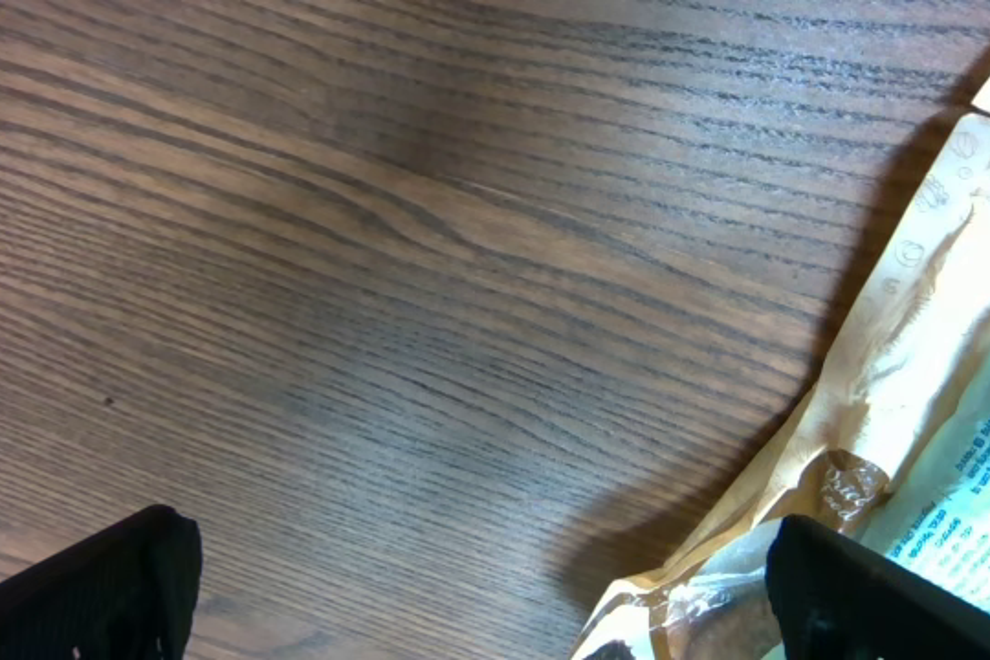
Give the lateral move that would center the gripper on the beige packet. In cm, please.
10.7 centimetres to the right
Tell me whether the jaws would still fall short of the beige packet once pushed 10 centimetres along their axis. Reply YES or NO.
NO
To aim at the beige packet, must I shift up or down in what my camera sees?
up
